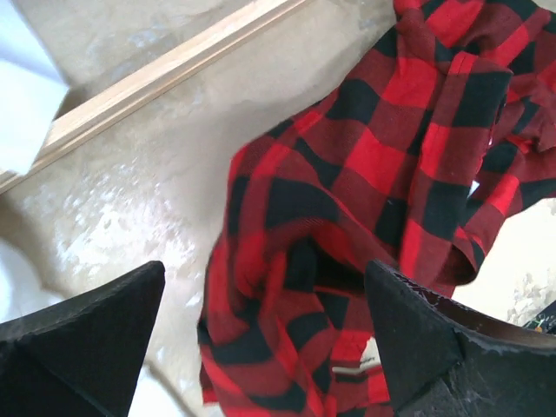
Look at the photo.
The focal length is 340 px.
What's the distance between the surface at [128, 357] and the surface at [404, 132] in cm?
Just about 23.5 cm.
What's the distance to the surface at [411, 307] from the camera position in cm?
It's roughly 9.6 cm from the lens.
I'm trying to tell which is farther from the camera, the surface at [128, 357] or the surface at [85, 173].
The more distant is the surface at [85, 173].
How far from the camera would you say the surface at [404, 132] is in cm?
Close to 26.1 cm.
